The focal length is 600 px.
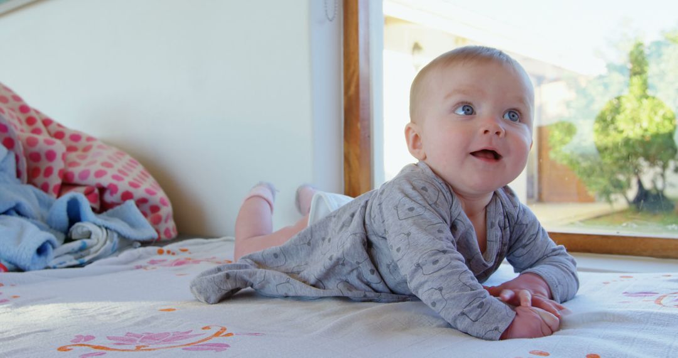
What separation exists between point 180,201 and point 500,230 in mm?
1282

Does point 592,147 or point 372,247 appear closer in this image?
point 372,247

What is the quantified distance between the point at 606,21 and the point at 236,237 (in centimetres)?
99

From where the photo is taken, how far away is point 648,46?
1336mm

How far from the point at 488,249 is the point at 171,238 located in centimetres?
112

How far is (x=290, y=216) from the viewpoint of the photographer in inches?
64.6

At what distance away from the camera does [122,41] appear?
2.14 meters

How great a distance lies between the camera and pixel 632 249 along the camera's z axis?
1348 millimetres

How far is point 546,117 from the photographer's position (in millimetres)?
1508

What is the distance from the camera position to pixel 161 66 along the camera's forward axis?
1.99m

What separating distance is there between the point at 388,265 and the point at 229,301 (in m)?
0.26

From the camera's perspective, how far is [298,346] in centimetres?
66

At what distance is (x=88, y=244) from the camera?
1429 mm

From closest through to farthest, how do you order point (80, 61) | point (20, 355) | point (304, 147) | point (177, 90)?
point (20, 355) → point (304, 147) → point (177, 90) → point (80, 61)

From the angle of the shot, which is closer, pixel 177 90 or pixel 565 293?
pixel 565 293

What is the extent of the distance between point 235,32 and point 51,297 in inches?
38.1

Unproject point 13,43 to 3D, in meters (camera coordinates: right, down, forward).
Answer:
(-1.48, -0.62, 2.70)

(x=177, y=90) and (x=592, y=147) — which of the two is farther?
(x=177, y=90)

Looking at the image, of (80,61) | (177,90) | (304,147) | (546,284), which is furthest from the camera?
(80,61)

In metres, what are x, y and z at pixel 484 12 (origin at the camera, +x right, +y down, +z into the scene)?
(0.38, -0.44, 1.57)

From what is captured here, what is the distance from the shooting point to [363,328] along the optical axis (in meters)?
0.73

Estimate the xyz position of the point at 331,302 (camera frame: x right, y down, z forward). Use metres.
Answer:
(-0.01, 0.19, 0.91)

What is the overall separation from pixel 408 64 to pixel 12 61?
196cm
